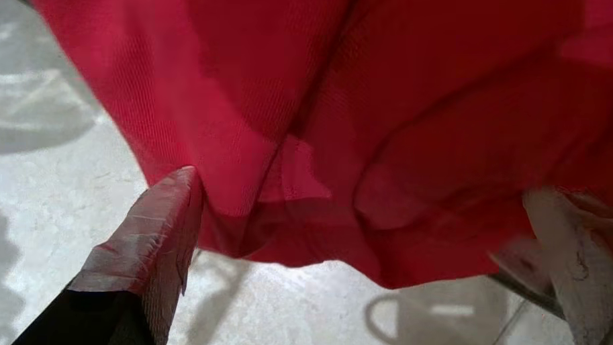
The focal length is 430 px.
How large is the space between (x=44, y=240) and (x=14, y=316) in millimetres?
90

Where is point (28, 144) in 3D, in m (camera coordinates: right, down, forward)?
(-0.292, -0.029, 0.470)

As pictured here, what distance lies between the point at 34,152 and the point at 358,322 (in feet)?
1.281

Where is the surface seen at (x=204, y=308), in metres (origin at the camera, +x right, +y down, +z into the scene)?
(-0.110, 0.148, 0.470)

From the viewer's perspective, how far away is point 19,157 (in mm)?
471

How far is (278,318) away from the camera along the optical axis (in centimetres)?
46.8

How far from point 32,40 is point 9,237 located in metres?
0.209

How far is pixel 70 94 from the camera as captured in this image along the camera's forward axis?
469 mm

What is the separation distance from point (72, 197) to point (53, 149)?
0.179 feet

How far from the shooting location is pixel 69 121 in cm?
47.0

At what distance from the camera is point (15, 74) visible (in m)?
0.470

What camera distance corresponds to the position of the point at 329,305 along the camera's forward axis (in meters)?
0.466

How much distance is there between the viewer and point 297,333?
468 mm

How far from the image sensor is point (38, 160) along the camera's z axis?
0.471 meters

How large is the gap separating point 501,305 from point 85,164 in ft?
1.563

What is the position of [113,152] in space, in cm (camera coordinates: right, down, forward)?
(-20.3, -2.0, 47.1)

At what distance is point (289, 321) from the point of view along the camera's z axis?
18.41 inches
